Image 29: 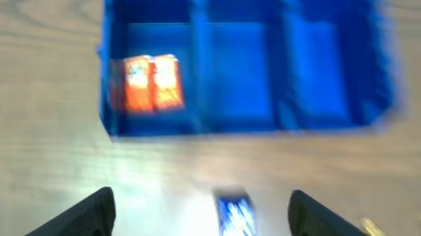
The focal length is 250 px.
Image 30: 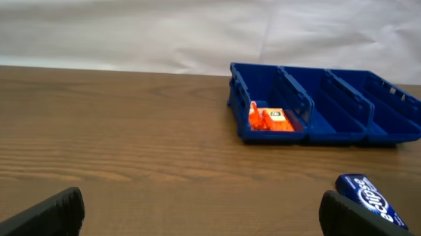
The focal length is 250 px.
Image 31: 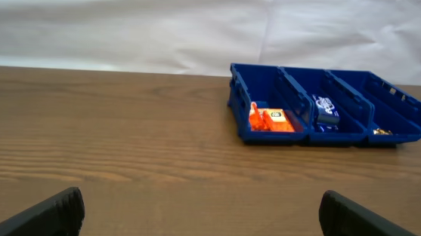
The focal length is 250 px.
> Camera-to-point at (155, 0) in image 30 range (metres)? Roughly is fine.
0.51
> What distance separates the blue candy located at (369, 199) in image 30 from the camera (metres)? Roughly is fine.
0.30
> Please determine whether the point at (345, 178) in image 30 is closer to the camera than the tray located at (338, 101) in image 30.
Yes.
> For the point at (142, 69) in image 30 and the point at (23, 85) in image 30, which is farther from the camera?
point at (142, 69) in image 30
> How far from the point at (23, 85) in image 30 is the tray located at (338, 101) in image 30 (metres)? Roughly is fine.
0.62
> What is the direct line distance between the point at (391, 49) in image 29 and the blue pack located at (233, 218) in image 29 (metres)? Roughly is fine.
0.33
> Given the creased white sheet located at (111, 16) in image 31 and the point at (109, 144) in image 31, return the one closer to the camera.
point at (109, 144) in image 31
